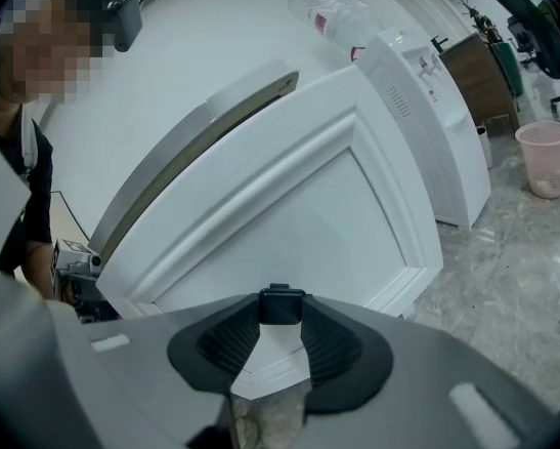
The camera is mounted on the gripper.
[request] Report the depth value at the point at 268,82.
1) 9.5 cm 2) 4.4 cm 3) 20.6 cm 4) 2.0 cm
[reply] 3)
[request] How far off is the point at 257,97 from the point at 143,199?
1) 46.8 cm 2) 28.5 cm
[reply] 2)
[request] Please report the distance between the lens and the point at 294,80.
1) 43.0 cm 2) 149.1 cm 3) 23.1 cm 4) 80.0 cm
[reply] 3)
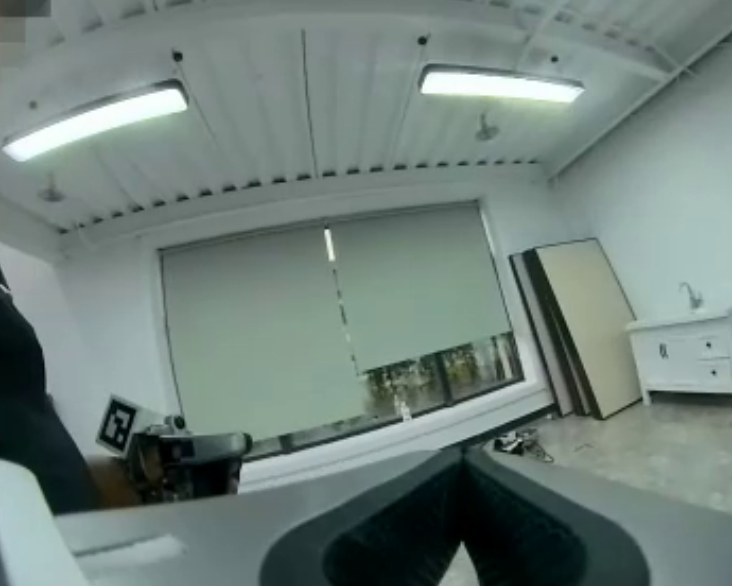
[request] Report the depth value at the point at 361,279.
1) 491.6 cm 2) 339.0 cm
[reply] 2)
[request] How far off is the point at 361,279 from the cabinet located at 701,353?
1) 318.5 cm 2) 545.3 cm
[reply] 1)
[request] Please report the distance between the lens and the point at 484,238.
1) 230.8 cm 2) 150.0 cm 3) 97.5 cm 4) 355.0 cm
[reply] 4)
